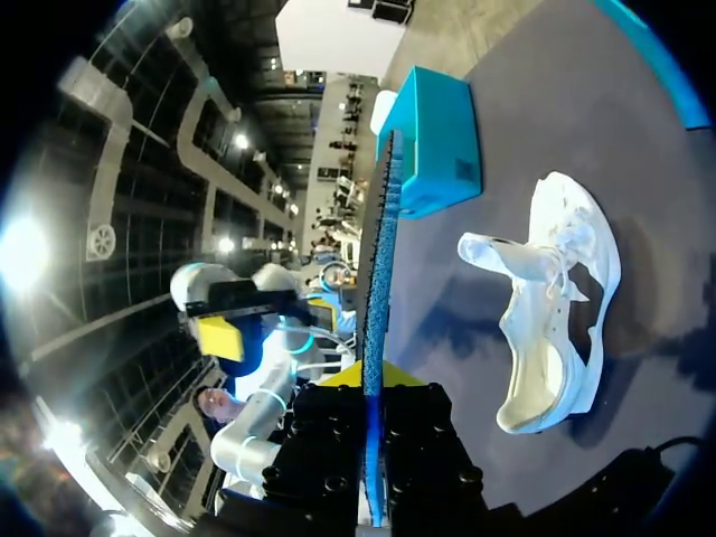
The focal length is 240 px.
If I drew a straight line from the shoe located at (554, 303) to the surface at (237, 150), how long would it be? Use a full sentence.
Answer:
The distance from the shoe located at (554, 303) to the surface at (237, 150) is 8.33 m.
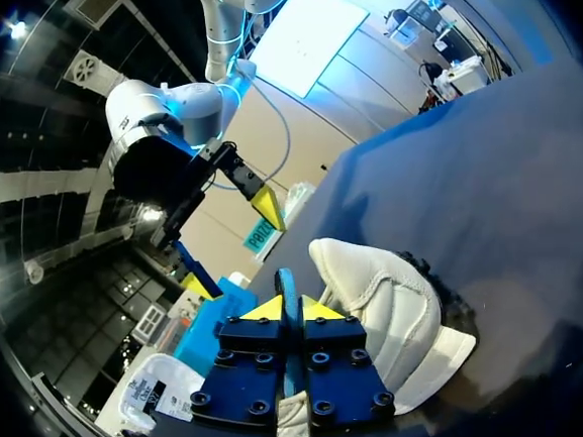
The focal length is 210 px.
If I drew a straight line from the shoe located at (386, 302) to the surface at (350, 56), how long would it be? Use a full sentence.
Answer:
The distance from the shoe located at (386, 302) to the surface at (350, 56) is 2.65 m.
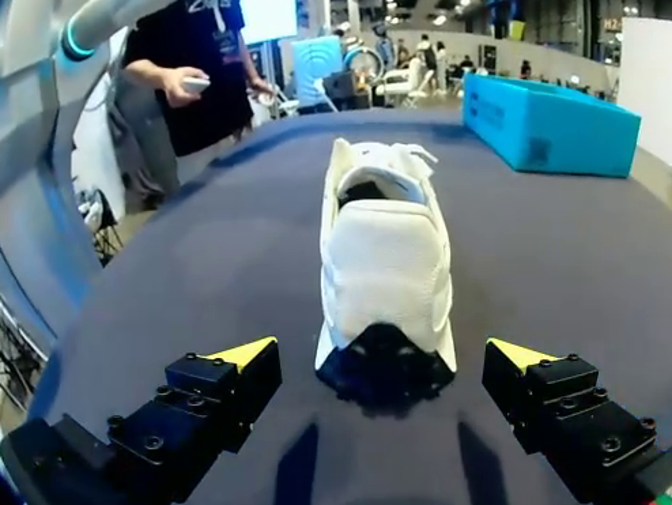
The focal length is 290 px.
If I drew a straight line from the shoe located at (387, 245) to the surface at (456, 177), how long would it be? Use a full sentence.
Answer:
The distance from the shoe located at (387, 245) to the surface at (456, 177) is 0.34 m.
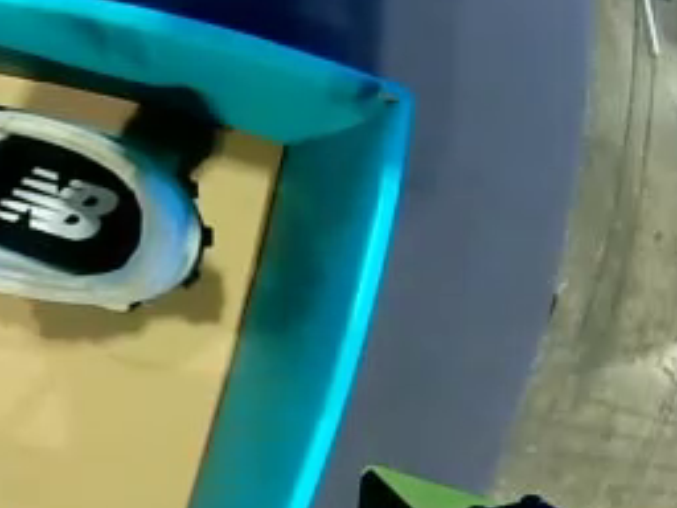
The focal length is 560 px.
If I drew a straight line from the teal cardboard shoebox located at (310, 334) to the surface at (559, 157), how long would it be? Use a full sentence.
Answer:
The distance from the teal cardboard shoebox located at (310, 334) to the surface at (559, 157) is 0.28 m.
